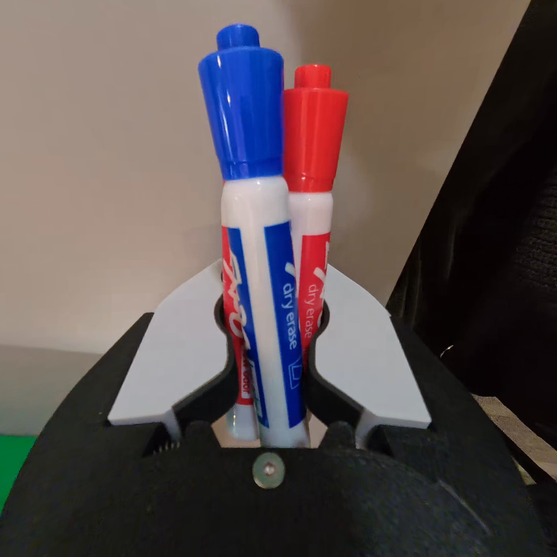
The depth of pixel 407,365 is 7.5 centimetres.
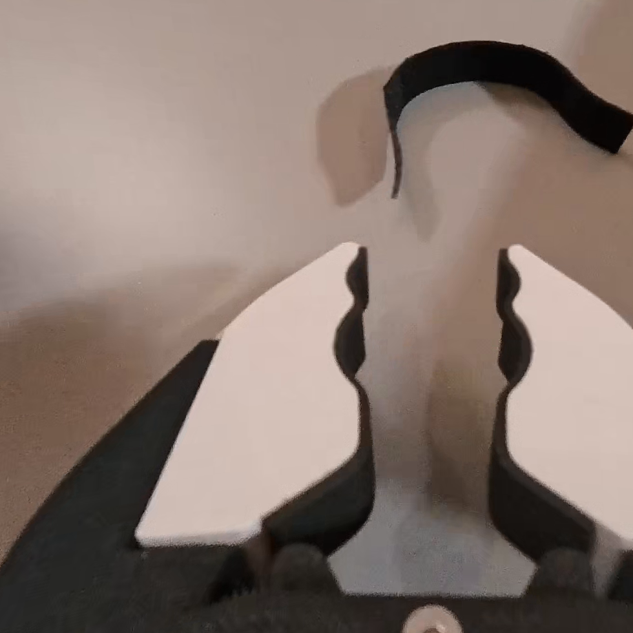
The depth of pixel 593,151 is 18.3 centimetres.
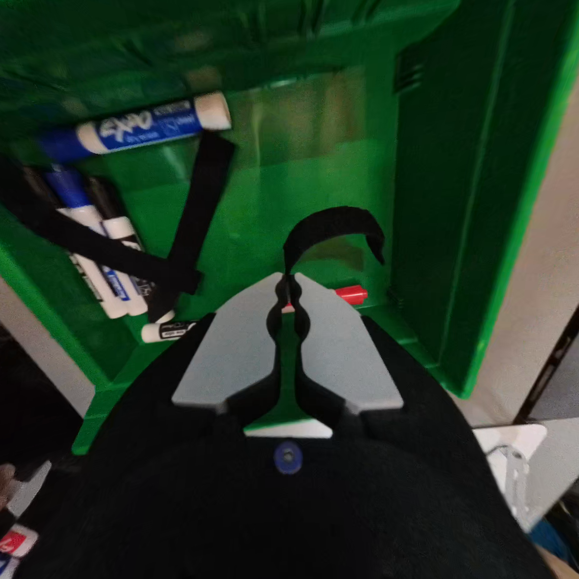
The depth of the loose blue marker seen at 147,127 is 14.8 centimetres.
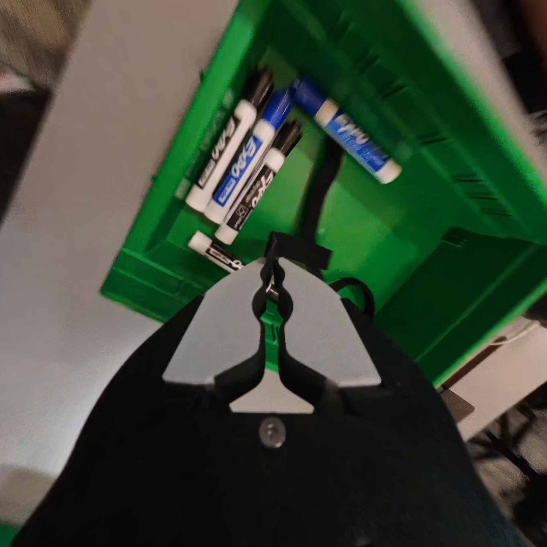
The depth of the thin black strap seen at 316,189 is 22.2 centimetres.
